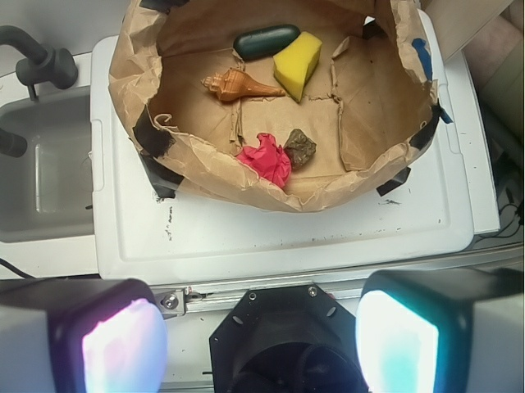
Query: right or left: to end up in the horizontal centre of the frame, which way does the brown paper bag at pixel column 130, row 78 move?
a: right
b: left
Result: a
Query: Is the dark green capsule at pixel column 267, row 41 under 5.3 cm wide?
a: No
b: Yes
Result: b
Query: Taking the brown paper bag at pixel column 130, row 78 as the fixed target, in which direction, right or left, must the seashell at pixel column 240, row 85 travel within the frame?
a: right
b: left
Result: b
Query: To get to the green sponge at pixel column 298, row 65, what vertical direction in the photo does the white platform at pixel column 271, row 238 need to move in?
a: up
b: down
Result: a
